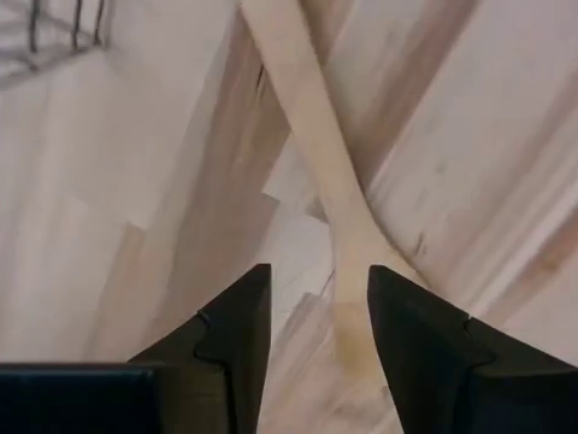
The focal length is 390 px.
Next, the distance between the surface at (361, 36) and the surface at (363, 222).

8.6 cm

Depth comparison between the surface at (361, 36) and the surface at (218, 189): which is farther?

The surface at (218, 189)

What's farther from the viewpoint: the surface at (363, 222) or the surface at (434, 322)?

The surface at (363, 222)

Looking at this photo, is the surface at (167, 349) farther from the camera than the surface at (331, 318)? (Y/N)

N

